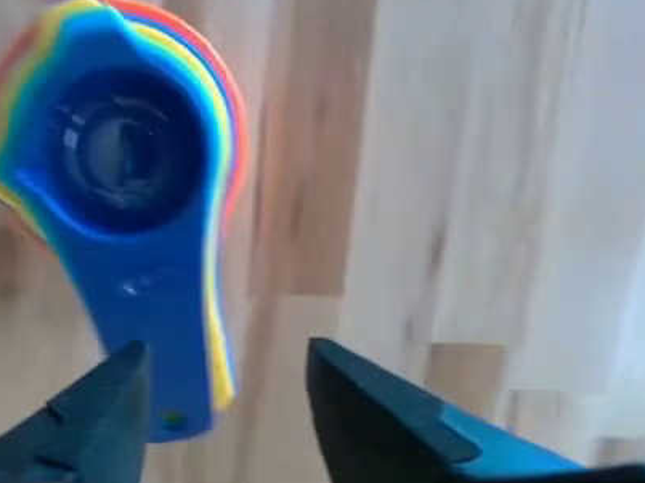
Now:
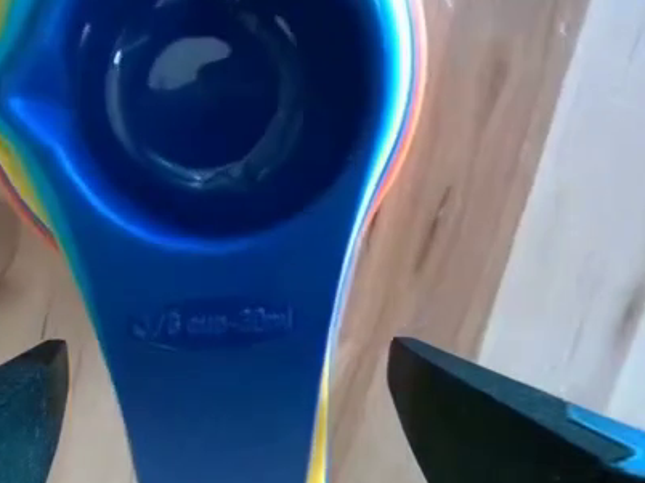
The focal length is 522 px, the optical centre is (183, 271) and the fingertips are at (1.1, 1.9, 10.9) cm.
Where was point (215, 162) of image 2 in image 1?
[131, 191]
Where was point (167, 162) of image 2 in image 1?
[106, 194]
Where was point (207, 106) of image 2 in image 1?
[124, 161]
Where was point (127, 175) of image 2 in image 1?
[84, 204]
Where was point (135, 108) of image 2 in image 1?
[84, 166]
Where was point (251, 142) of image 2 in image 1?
[147, 178]
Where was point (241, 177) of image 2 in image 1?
[145, 198]
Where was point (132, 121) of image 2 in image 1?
[84, 173]
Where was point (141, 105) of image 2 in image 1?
[87, 163]
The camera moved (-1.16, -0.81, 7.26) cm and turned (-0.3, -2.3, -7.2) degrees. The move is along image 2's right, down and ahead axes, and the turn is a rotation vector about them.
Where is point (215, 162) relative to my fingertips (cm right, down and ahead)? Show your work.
Match in image 1: (131, 191)
Lens distortion: small
With the camera's turn undone = (131, 191) rotated by (0.3, 2.3, 7.2) degrees = (163, 184)
Disparity in x = 163 − 215 = -52 px
Pixels from centre = 163 − 183 = -20 px
Depth = (focal length × move right − pixels from centre × move ahead) ÷ disparity = (522 × (-1.16) − (-20) × 7.26) ÷ (-52) = (-605.52 − (-145.2)) ÷ (-52) = -460.32 ÷ (-52) = 8.9 cm
Right of the camera = (x − centre x) × depth ÷ focal length = (215 − 183) × 8.9 ÷ 522 = 0.5 cm
Down from the camera = (y − centre y) × depth ÷ focal length = (162 − 271) × 8.9 ÷ 522 = -1.9 cm
Offset = (right, down, depth) − fingertips = (0.5, -1.9, 8.9) − (1.1, 1.9, 10.9) = (-0.6, -3.8, -2.0) cm
Would closing now pinch that exact spot? no
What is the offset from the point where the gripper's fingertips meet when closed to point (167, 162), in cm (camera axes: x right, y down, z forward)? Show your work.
Match in image 1: (106, 194)
Lens distortion: small
With the camera's turn undone = (106, 194) rotated by (0.3, 2.3, 7.2) degrees = (138, 184)
Disparity in x = 138 − 167 = -29 px
Pixels from centre = 138 − 183 = -45 px
Depth = (focal length × move right − pixels from centre × move ahead) ÷ disparity = (522 × (-1.16) − (-45) × 7.26) ÷ (-29) = (-605.52 − (-326.7)) ÷ (-29) = -278.82 ÷ (-29) = 9.6 cm
Right of the camera = (x − centre x) × depth ÷ focal length = (167 − 183) × 9.6 ÷ 522 = -0.3 cm
Down from the camera = (y − centre y) × depth ÷ focal length = (162 − 271) × 9.6 ÷ 522 = -2.0 cm
Offset = (right, down, depth) − fingertips = (-0.3, -2.0, 9.6) − (1.1, 1.9, 10.9) = (-1.4, -3.9, -1.3) cm
Would closing now pinch that exact spot? no
